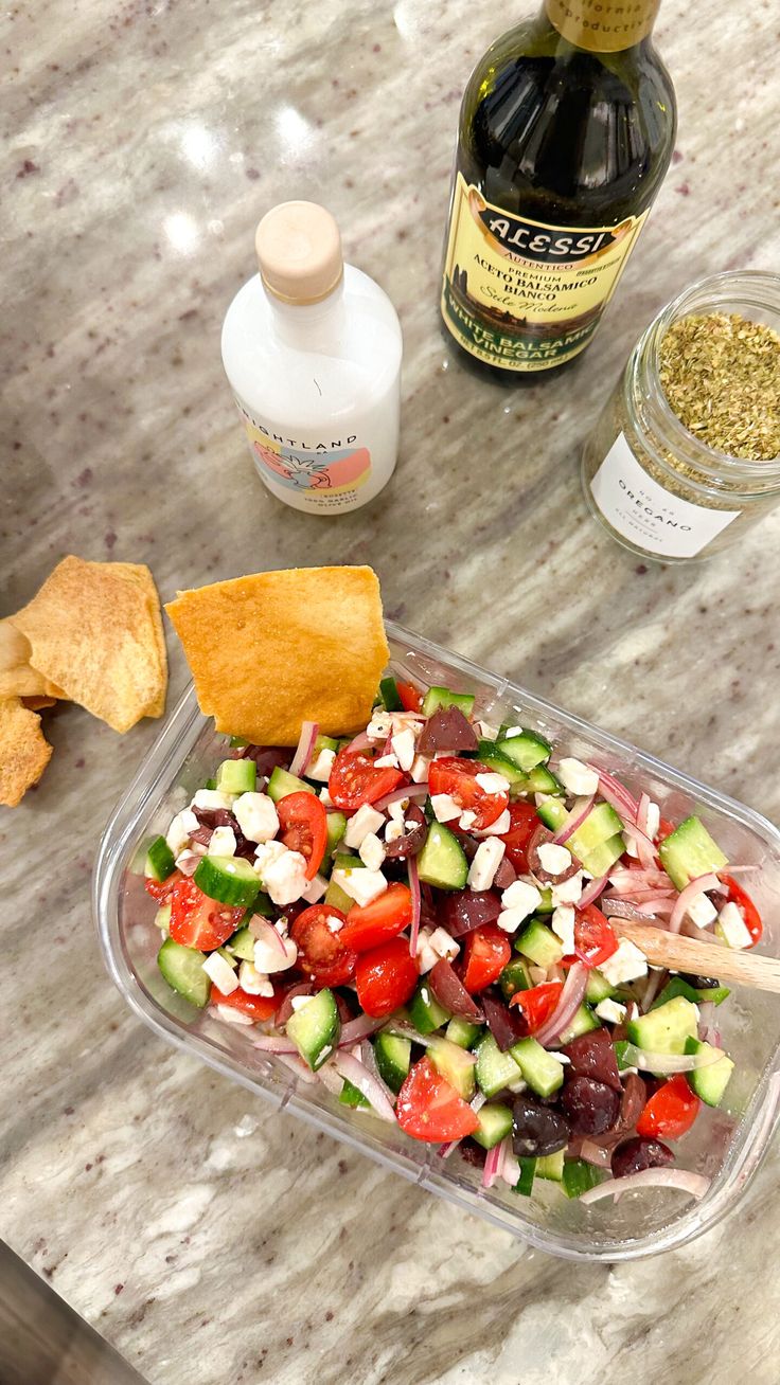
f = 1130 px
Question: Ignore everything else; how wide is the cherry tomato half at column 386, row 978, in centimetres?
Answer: 2.1 centimetres.

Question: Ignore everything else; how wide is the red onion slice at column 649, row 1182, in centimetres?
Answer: 0.7 centimetres.

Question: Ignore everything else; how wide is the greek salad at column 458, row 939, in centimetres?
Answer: 14.1 centimetres.

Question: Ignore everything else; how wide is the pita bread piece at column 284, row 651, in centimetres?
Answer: 7.1 centimetres.

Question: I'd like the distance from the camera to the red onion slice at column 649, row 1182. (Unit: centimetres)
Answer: 40.5 centimetres.

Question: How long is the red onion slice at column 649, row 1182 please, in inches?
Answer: 1.8 inches.

